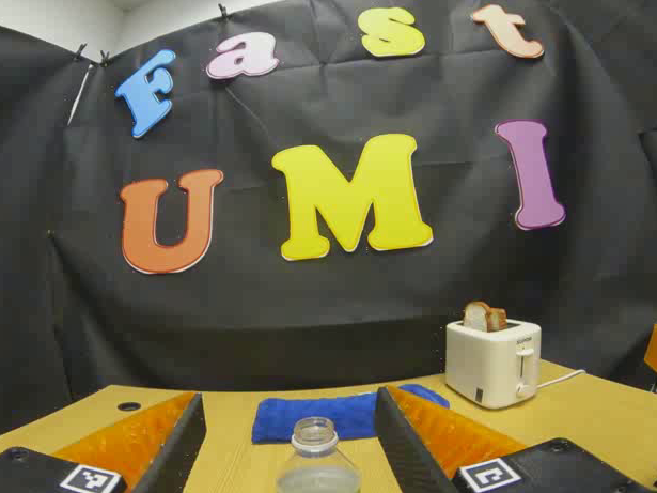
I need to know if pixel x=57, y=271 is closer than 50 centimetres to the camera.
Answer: no
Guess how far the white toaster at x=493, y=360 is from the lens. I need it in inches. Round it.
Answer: about 19 inches
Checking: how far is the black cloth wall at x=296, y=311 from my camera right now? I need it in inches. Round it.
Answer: about 28 inches
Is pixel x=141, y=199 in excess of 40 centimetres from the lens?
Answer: yes
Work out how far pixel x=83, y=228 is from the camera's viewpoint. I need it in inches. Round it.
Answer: about 30 inches
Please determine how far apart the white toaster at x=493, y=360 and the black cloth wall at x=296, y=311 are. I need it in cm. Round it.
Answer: about 42 centimetres
